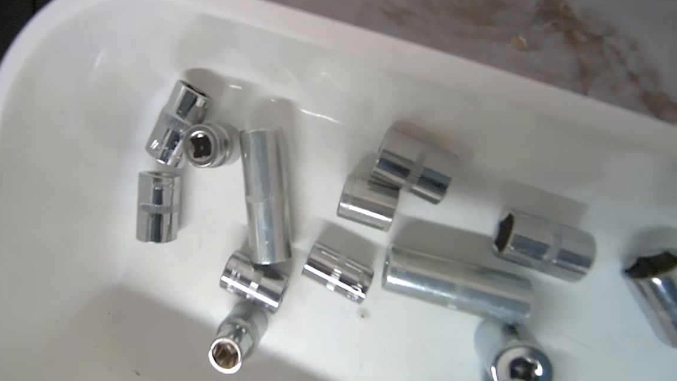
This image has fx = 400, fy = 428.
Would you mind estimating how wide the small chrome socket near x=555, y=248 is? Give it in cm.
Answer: approximately 1.6 cm
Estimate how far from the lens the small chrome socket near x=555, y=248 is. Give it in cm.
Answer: approximately 13.1 cm
